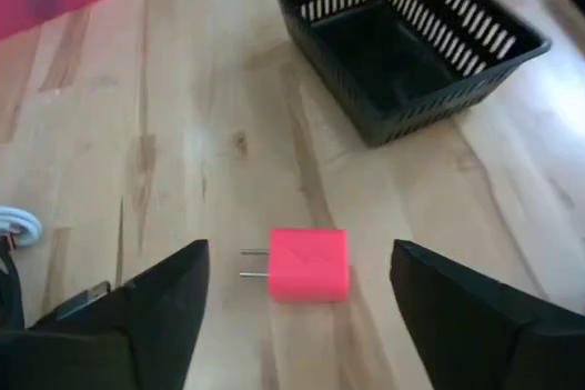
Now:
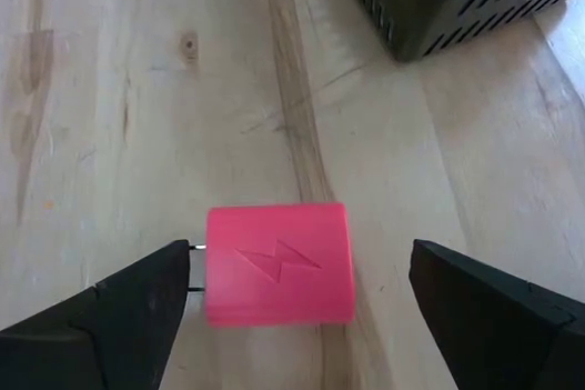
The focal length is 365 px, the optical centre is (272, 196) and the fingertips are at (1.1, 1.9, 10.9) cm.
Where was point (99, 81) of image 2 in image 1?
[186, 164]
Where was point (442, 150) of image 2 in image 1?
[401, 199]
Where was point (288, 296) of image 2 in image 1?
[313, 274]
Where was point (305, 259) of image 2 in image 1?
[322, 256]
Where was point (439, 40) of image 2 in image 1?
[391, 135]
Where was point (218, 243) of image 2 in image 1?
[276, 245]
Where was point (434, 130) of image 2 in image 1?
[395, 187]
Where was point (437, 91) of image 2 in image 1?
[395, 163]
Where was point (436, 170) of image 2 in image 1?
[398, 211]
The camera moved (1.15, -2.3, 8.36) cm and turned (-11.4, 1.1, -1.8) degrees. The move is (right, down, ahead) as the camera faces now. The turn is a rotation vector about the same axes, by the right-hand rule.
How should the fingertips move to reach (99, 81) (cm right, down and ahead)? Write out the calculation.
Same point in image 1: (186, 164)
Lens distortion: small
With the camera's turn undone = (186, 164) rotated by (11.4, -1.1, 1.8) degrees = (177, 85)
Disparity in x = 177 - 99 = 78 px
Pixels from centre = 177 - 272 = -95 px
Depth = (focal length · move right - pixels from centre · move ahead) / disparity = (365 · 1.15 - (-95) · 8.36) / 78 = (419.75 - (-794.2)) / 78 = 1213.95 / 78 = 15.6 cm
Right of the camera = (x - centre x) · depth / focal length = (99 - 272) · 15.6 / 365 = -7.4 cm
Down from the camera = (y - centre y) · depth / focal length = (81 - 196) · 15.6 / 365 = -4.9 cm
Offset = (right, down, depth) - fingertips = (-7.4, -4.9, 15.6) - (1.1, 1.9, 10.9) = (-8.5, -6.8, 4.7) cm
Between the fingers? no
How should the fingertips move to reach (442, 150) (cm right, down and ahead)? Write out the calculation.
Same point in image 1: (401, 199)
Lens distortion: small
With the camera's turn undone = (401, 199) rotated by (11.4, -1.1, 1.8) degrees = (396, 130)
Disparity in x = 396 - 442 = -46 px
Pixels from centre = 396 - 272 = 124 px
Depth = (focal length · move right - pixels from centre · move ahead) / disparity = (365 · 1.15 - 124 · 8.36) / (-46) = (419.75 - 1036.64) / (-46) = -616.89 / (-46) = 13.4 cm
Right of the camera = (x - centre x) · depth / focal length = (442 - 272) · 13.4 / 365 = 6.2 cm
Down from the camera = (y - centre y) · depth / focal length = (150 - 196) · 13.4 / 365 = -1.7 cm
Offset = (right, down, depth) - fingertips = (6.2, -1.7, 13.4) - (1.1, 1.9, 10.9) = (5.1, -3.6, 2.5) cm
Between the fingers? no
